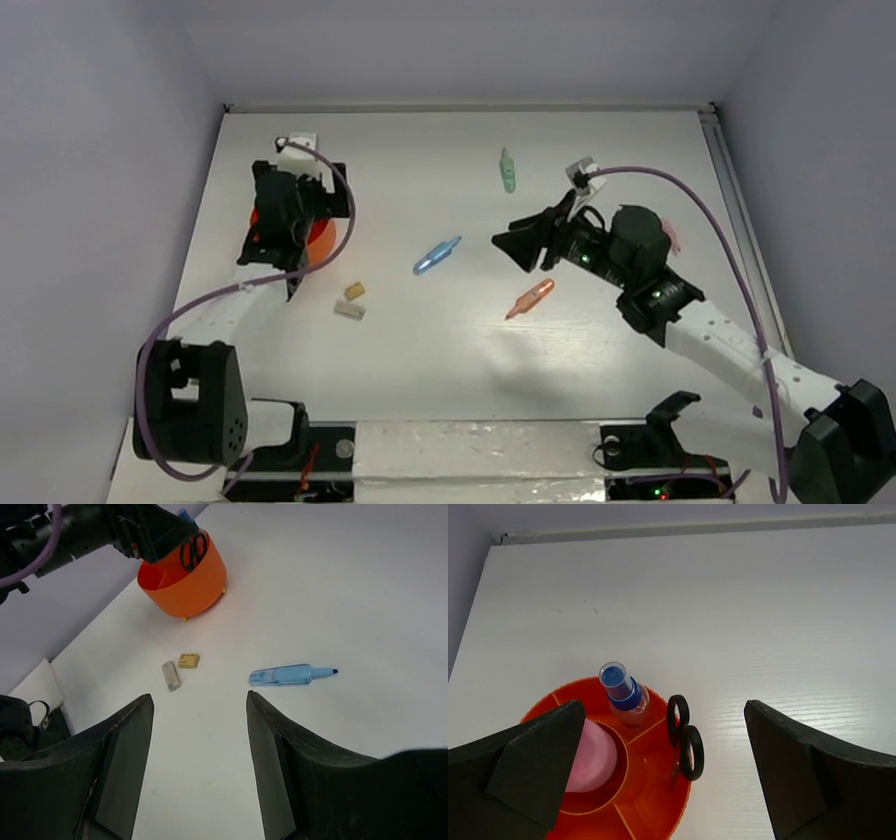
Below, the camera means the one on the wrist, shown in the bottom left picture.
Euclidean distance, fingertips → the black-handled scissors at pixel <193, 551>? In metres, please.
0.381 m.
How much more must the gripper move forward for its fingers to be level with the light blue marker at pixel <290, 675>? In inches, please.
6.0 in.
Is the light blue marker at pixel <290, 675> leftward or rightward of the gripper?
Right.
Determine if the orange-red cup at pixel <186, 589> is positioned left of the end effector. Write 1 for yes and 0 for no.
1
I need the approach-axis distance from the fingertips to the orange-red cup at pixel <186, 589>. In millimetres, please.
311 mm.
